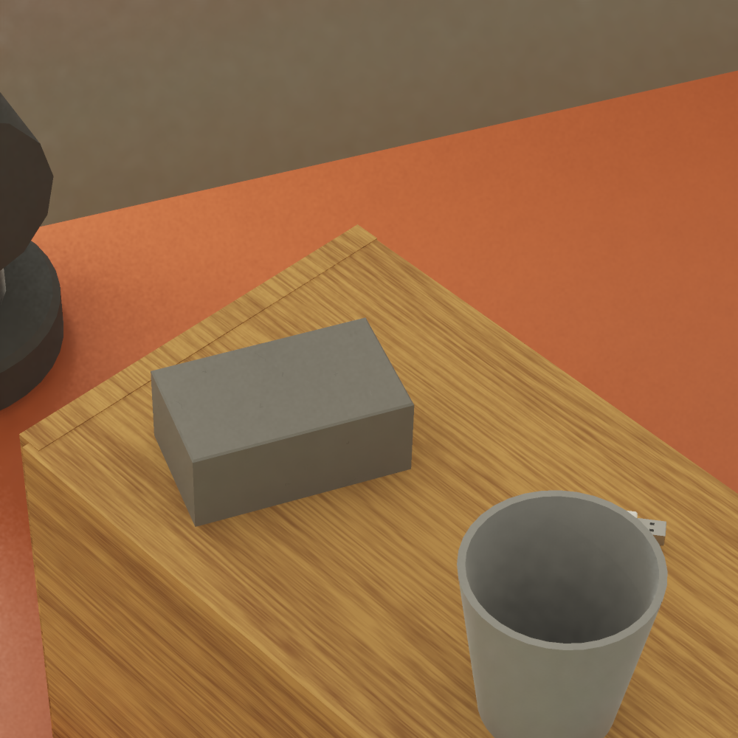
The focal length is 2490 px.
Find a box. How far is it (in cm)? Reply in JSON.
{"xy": [282, 421], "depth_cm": 99.6}
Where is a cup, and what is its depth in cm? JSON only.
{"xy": [556, 596], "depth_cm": 94.6}
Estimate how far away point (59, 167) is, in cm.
159.6
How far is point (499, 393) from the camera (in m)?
1.066
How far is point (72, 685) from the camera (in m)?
1.127
